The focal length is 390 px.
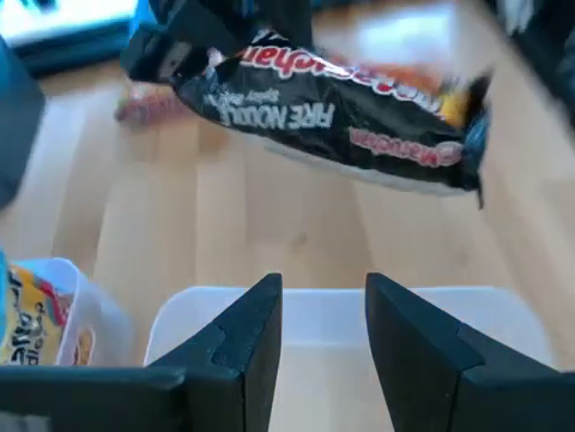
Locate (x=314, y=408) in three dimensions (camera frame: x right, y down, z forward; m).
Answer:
(0.017, 0.125, 0.249)

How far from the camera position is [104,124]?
1.447 ft

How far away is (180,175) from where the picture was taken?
1.242 ft

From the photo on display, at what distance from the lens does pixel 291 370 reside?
265 millimetres

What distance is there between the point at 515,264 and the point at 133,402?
0.300m

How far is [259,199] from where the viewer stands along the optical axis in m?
0.346

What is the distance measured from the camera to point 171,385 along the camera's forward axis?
0.114 feet

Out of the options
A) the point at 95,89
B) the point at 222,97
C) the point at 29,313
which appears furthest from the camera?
the point at 95,89

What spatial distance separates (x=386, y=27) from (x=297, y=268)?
0.310 m

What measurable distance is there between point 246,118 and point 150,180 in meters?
0.221

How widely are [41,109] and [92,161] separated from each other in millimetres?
130

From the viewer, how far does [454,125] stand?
15.8cm

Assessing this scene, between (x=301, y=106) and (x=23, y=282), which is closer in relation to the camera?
(x=301, y=106)

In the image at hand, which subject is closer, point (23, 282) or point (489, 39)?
point (23, 282)

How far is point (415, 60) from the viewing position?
40.6 cm

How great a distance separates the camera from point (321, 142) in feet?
0.584

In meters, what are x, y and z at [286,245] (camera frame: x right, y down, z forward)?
(-0.001, 0.024, 0.317)

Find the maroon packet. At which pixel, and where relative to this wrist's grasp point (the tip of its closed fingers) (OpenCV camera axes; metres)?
[343,114], offset (0.015, -0.065, 0.062)
